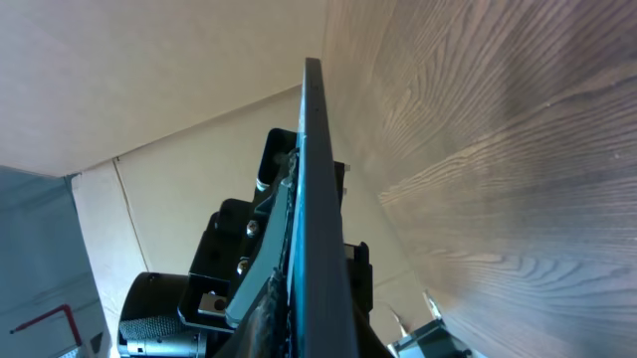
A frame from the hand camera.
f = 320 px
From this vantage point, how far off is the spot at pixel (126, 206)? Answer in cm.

around 103.2 cm

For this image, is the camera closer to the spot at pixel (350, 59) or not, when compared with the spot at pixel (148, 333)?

no

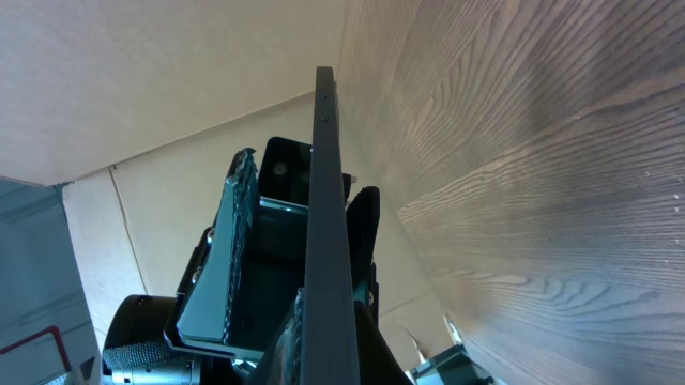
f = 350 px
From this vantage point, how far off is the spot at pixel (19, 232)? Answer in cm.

around 292.2 cm

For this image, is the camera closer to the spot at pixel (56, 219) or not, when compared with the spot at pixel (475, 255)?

no

